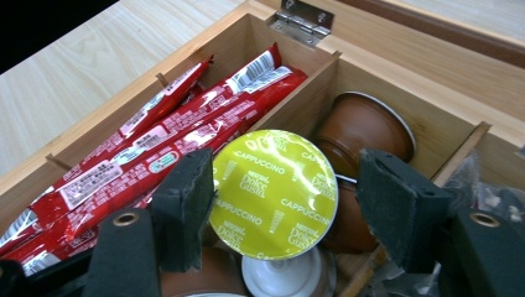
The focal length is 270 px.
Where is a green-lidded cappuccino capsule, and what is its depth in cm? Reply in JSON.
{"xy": [279, 192], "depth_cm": 10.6}
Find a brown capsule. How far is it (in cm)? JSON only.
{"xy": [365, 130], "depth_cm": 13.4}
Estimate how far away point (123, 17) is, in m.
0.336
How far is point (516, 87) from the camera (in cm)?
9.9
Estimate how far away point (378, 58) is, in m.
0.130
